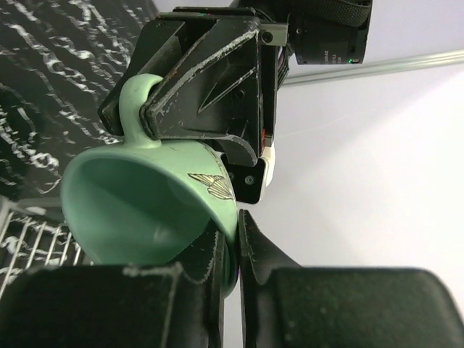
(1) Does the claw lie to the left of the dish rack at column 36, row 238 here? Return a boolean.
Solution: false
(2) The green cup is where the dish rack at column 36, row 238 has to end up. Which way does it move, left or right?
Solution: right
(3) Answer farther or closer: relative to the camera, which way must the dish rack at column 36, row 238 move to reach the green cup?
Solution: closer
